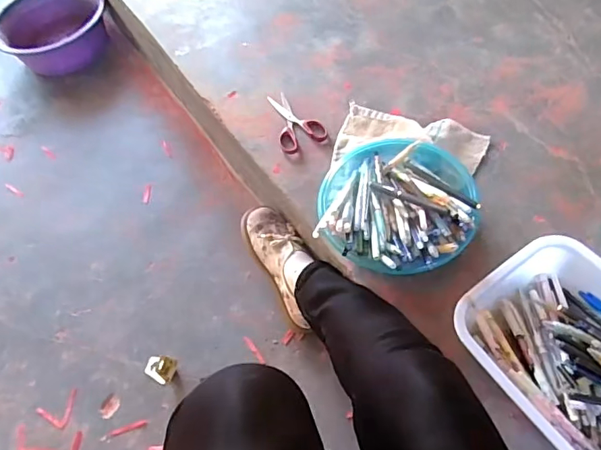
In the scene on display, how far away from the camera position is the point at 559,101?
33.66 inches

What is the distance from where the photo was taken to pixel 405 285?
71.9 centimetres

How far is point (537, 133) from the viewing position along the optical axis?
0.82m

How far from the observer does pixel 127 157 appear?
3.870 ft

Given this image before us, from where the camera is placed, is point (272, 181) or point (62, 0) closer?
point (272, 181)

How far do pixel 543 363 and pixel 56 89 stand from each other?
1.24 metres

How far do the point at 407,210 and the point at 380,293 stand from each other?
130 millimetres

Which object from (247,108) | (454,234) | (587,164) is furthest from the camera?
(247,108)

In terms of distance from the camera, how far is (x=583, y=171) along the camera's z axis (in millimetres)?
766

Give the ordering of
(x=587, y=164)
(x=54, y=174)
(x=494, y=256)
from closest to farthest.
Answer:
(x=494, y=256) → (x=587, y=164) → (x=54, y=174)

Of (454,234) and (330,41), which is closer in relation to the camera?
(454,234)

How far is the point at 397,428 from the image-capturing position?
0.45 metres

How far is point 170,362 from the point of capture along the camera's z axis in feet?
2.76

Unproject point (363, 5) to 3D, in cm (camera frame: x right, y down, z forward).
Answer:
(13.7, -47.0, 104.3)

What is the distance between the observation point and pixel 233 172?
42.29 inches

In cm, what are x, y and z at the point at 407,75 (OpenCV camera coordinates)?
(20.5, -28.8, 92.9)

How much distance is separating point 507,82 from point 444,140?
0.655 ft

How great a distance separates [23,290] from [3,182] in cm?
30.1

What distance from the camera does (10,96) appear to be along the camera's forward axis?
127.6 centimetres

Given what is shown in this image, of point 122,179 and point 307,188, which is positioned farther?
point 122,179

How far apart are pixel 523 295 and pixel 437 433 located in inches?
11.81

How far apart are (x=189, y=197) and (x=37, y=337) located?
1.307ft

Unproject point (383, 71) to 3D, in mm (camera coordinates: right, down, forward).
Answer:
(160, -297, 935)
